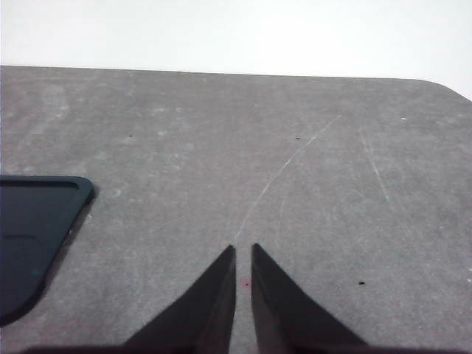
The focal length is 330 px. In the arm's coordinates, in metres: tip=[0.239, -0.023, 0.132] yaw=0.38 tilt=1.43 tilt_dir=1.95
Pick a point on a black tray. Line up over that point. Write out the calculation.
Black tray: pixel (33, 236)
Where the gripper would land: below the image
Offset right in the image: about -0.172 m
Offset up in the image: about 0.124 m
Image right, in the arm's axes = (cos(yaw), sin(yaw)) = (cos(0.38), sin(0.38)) = (0.929, 0.371)
Image up, in the arm's axes = (-sin(yaw), cos(yaw)) = (-0.371, 0.929)
Move = offset right * image right + offset up * image up = -0.172 * (0.929, 0.371) + 0.124 * (-0.371, 0.929) = (-0.206, 0.051) m
Goal = tip + move = (0.239, -0.023) + (-0.206, 0.051) = (0.033, 0.028) m
Length of the move = sqrt((-0.206)^2 + 0.051^2) = 0.212 m
Lined up to begin with (within 0.02 m)? 0.212 >= 0.02, so no
